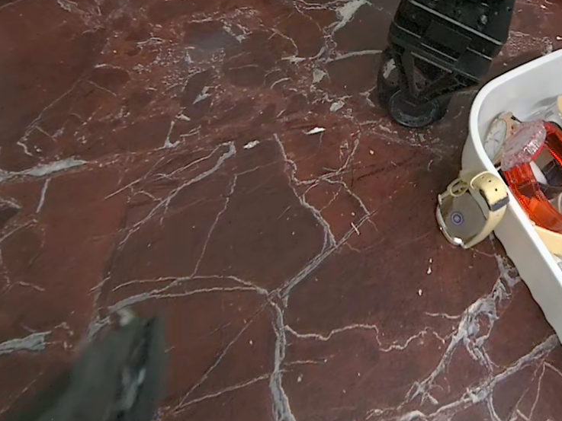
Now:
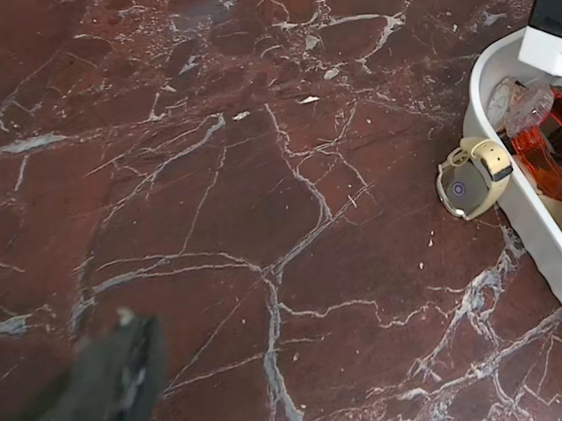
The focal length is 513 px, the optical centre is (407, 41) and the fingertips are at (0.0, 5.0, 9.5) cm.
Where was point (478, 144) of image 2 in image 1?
[476, 175]
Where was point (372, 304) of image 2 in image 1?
[373, 329]
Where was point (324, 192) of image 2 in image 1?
[329, 220]
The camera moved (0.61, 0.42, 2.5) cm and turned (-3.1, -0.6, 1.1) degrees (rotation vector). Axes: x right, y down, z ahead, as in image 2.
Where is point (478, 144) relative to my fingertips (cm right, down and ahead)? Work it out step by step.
Match in image 1: (476, 175)
Lens distortion: small
With the camera's turn undone = (476, 175) rotated by (3.1, 0.6, -1.1) degrees = (483, 145)
Shift in x = 483 - 478 = 5 px, too small to triangulate
Depth ≈ 31.5 cm
Right of the camera ≈ 4.4 cm
Down from the camera ≈ 5.9 cm
Offset = (right, down, depth) - fingertips = (4.4, 5.9, 31.5) - (0.0, 5.0, 9.5) = (4.4, 0.9, 22.0) cm
Would the fingertips close on that exact spot? no
